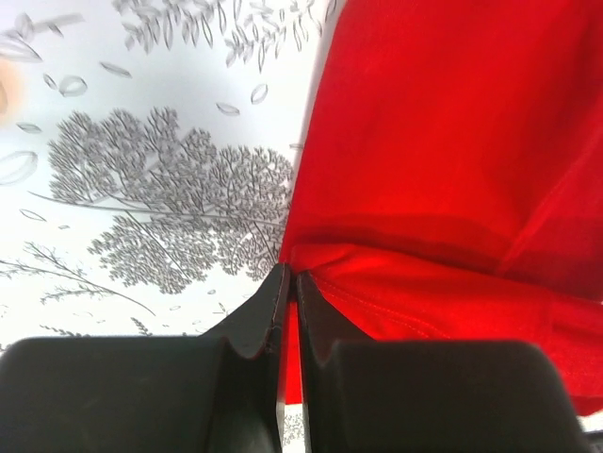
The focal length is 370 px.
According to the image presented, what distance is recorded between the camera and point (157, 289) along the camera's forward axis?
6.92 inches

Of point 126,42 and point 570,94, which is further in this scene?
point 570,94

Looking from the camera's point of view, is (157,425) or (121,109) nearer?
(157,425)

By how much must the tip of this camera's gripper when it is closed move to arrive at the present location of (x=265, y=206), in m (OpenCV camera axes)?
(-0.011, -0.028, 0.006)

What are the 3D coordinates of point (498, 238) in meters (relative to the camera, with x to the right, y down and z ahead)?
(0.099, 0.004, 0.177)

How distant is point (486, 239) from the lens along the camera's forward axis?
6.96 inches

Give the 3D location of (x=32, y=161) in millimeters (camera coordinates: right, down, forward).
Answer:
(-92, -24, 129)

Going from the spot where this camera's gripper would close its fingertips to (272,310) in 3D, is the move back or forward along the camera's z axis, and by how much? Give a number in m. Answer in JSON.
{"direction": "back", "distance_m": 0.052}

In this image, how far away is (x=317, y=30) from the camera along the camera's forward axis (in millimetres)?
117

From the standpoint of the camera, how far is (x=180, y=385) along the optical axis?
0.035m

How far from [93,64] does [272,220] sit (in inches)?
3.35

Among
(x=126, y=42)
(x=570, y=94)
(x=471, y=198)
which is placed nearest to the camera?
(x=126, y=42)

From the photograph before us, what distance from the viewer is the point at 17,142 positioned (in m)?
0.124

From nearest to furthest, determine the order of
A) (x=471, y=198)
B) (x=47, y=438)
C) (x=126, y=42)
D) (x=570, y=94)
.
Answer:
(x=47, y=438) → (x=126, y=42) → (x=570, y=94) → (x=471, y=198)

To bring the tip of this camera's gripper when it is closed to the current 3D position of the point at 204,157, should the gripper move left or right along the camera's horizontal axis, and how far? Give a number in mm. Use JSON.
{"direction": "left", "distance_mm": 32}

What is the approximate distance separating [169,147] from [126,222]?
0.128ft

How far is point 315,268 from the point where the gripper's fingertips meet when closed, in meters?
0.012

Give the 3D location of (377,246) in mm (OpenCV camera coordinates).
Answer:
(39, 8, 172)

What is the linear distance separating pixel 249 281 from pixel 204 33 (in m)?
0.110

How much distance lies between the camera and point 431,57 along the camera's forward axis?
12.4 centimetres

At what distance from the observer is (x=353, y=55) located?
0.121 metres

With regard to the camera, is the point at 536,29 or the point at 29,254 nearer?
the point at 536,29

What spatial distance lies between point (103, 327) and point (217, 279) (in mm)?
66

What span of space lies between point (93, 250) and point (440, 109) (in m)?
0.151

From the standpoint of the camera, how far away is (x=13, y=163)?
0.421 ft

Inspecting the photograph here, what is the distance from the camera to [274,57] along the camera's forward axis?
12.0 cm

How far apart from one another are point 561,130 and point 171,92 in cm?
15.0
